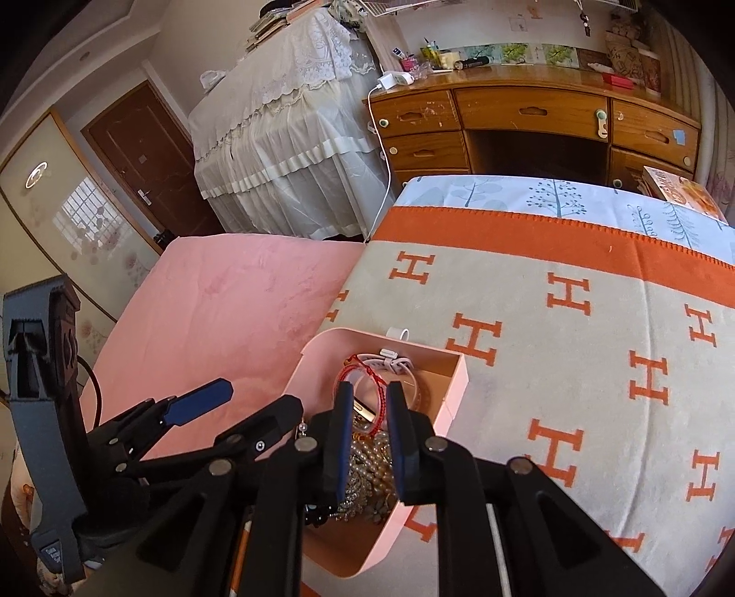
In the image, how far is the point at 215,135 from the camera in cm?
131.6

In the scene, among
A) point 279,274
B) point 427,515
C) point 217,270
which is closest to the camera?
point 427,515

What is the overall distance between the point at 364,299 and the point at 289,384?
0.131 meters

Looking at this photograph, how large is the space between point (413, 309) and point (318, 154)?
1.016 m

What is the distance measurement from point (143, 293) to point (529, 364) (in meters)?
1.710

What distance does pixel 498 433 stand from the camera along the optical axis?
0.183 m

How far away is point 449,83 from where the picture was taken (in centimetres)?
61.9

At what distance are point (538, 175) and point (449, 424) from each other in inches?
45.11

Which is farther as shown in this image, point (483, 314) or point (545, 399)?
point (483, 314)

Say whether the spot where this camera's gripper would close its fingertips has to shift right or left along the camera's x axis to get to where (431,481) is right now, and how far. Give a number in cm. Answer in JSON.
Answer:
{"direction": "right", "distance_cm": 1.7}

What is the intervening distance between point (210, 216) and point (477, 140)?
2.898 m

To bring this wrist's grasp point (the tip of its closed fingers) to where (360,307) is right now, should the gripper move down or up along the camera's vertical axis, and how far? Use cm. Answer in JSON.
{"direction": "up", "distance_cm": 4.7}

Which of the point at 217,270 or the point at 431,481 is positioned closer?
the point at 431,481

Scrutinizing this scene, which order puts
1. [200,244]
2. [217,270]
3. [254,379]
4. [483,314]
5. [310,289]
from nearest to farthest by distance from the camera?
[483,314], [254,379], [310,289], [217,270], [200,244]

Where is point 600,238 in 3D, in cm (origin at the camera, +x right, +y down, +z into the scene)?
(26.4, -8.9, 23.0)

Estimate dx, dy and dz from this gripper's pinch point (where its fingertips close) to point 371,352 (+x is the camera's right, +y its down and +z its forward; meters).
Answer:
(0.001, -0.004, 0.118)

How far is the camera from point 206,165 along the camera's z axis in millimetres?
1498

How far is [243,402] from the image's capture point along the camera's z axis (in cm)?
47.6

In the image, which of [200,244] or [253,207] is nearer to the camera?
[200,244]

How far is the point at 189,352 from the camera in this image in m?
0.654

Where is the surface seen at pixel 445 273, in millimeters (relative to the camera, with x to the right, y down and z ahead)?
(82, -47, 291)

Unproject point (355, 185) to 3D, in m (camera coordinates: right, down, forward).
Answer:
(-0.053, -0.546, 1.086)

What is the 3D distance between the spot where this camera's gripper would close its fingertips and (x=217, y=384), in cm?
12.7

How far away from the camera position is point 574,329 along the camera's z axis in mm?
198

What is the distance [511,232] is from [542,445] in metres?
0.232

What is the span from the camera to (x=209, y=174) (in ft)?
5.012

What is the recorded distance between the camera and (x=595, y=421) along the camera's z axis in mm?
151
